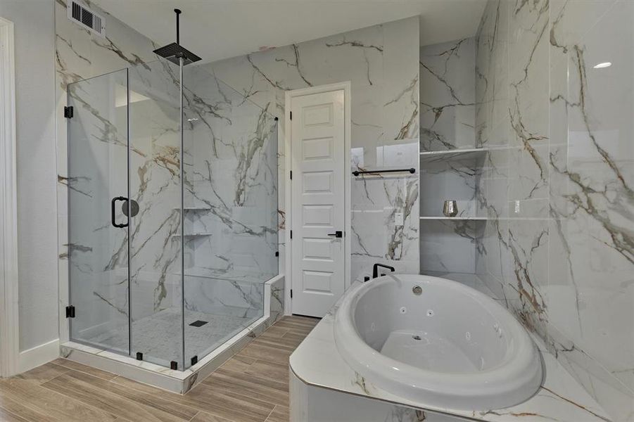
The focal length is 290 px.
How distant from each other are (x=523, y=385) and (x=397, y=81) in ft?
8.07

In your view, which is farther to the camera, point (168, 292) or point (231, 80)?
point (231, 80)

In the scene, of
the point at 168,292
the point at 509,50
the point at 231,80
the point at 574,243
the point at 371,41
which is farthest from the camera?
the point at 231,80

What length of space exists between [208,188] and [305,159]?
1013 mm

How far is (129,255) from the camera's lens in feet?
7.57

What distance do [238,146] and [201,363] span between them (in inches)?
77.7

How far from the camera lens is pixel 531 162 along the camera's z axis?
1.44 meters

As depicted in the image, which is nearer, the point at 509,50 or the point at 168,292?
the point at 509,50

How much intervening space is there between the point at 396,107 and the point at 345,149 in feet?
1.97

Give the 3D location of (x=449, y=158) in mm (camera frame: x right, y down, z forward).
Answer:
(1271, -501, 2740)

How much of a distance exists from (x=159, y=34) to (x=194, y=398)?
3203 millimetres

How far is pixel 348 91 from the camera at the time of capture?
9.25ft

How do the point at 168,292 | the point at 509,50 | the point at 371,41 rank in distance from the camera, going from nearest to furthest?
the point at 509,50 → the point at 168,292 → the point at 371,41

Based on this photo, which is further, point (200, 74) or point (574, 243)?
point (200, 74)

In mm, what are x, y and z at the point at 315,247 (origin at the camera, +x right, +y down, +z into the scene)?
(-15, 374, 2959)

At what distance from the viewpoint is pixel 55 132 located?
6.94 feet

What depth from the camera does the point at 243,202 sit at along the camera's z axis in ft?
9.69

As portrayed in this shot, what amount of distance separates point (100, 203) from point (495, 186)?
9.97 feet

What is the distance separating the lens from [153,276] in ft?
7.91

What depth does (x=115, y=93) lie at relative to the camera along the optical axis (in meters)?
2.29

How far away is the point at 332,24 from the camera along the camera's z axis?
2.67 metres

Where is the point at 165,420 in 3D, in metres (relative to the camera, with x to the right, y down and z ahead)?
(-0.79, 1.09, 1.49)

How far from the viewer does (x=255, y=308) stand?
280cm
